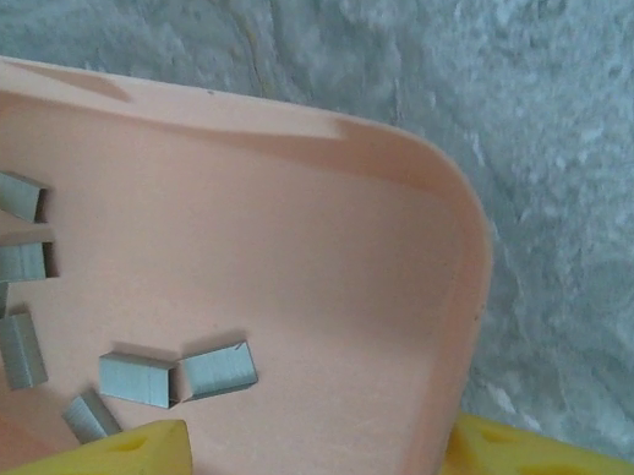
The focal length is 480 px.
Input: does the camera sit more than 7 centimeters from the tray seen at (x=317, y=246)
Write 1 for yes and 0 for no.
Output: 1
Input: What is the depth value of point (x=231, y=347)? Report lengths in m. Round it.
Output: 0.13 meters
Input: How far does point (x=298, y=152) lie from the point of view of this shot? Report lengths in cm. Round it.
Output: 13 centimeters
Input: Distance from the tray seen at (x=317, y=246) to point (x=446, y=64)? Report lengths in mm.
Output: 54 millimeters
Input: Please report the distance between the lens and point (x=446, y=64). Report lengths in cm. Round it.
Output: 12 centimeters
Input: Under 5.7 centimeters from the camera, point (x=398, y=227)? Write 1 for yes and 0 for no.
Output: 0
